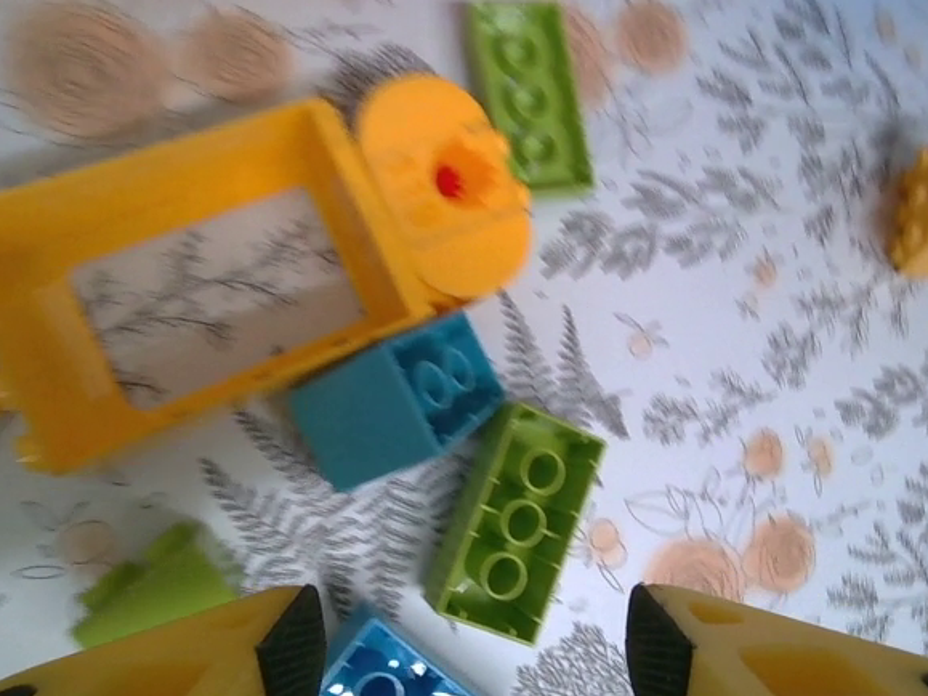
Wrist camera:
Lining my fingers up with the lime-green lego takes a sideways move of 0.6 inches to the right.
In the pointing direction, the distance still to close between the jaws and the lime-green lego is 3.2 inches.
